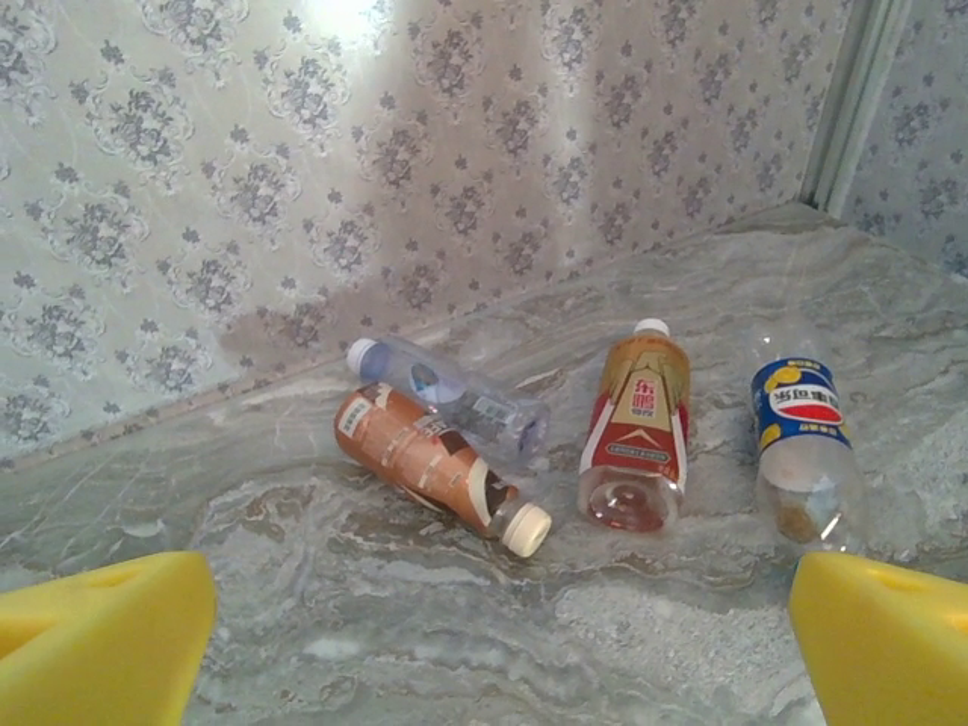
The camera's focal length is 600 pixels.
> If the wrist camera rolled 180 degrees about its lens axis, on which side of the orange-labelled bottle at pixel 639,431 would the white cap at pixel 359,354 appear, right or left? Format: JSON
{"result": "right"}
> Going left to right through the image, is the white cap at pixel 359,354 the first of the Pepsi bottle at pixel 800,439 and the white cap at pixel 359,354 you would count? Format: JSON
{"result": "yes"}
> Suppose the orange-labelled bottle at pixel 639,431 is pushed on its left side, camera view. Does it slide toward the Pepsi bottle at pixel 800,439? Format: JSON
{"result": "yes"}
